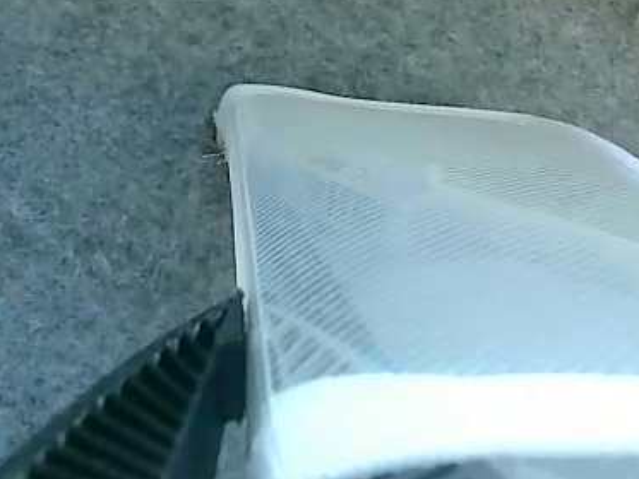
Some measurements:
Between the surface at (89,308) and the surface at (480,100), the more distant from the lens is the surface at (480,100).
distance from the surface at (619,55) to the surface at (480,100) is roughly 3.4 inches
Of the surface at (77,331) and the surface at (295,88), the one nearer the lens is the surface at (77,331).
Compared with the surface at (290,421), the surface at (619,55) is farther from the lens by 10.8 inches.
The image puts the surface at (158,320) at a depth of 9.9 inches.
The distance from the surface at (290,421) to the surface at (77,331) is 6.4 inches.
